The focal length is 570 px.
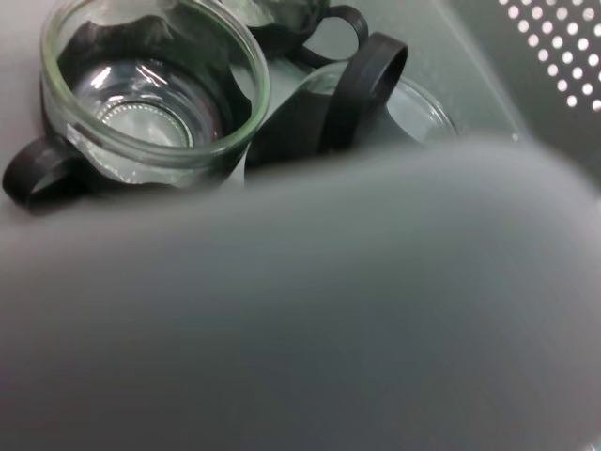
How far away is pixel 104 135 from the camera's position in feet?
0.649

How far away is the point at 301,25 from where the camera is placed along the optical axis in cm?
28.4

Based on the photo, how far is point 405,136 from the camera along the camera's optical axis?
0.658 feet

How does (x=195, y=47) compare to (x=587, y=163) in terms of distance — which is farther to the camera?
(x=587, y=163)

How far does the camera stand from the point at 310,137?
0.206m

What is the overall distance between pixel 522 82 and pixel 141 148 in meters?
0.222

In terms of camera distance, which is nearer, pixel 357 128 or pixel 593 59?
pixel 357 128

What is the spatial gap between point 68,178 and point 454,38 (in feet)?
0.739

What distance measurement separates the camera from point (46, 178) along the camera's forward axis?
0.204 m

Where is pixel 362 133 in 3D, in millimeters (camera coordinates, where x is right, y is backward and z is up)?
(23, -193, 32)

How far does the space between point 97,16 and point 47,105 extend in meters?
0.046

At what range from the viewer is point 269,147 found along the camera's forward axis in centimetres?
22.2

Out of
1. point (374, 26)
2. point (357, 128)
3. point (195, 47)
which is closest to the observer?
point (357, 128)

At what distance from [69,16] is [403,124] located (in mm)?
133

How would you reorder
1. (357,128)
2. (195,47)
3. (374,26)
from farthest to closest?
(374,26)
(195,47)
(357,128)

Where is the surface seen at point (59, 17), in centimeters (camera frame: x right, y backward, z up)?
(-8.7, -21.5, 7.9)

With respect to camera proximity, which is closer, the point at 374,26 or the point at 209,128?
the point at 209,128

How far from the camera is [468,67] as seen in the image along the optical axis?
1.052 feet

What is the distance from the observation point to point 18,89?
25.2 centimetres

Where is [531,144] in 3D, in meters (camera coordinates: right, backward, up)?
(0.131, -0.318, 0.047)

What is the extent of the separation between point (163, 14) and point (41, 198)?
95 mm

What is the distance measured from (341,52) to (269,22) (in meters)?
0.045

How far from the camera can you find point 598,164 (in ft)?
1.026
